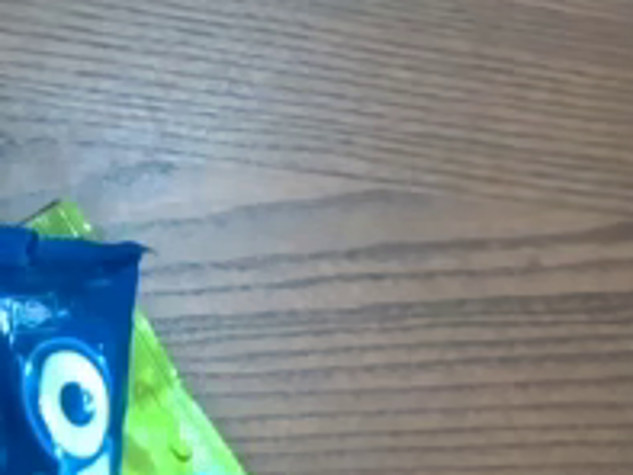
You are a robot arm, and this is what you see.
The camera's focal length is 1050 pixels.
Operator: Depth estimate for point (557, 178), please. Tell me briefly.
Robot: Roughly 40.4 centimeters.
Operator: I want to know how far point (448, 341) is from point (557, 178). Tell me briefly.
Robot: It comes to 7.3 centimeters.
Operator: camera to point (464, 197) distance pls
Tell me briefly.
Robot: 39.0 centimeters, roughly.
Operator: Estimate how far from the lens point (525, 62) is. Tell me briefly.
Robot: Looks like 40.0 centimeters.
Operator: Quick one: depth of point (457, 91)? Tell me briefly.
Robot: Roughly 38.9 centimeters.
